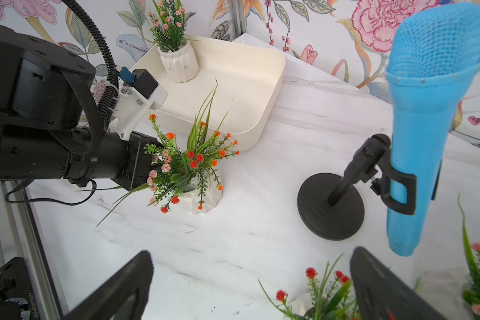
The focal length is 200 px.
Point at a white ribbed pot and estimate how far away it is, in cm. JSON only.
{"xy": [179, 61], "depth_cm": 50.8}
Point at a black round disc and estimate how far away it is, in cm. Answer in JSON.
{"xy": [334, 223], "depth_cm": 33.1}
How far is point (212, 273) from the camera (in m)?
0.324
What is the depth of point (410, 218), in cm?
19.0
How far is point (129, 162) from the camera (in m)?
0.246
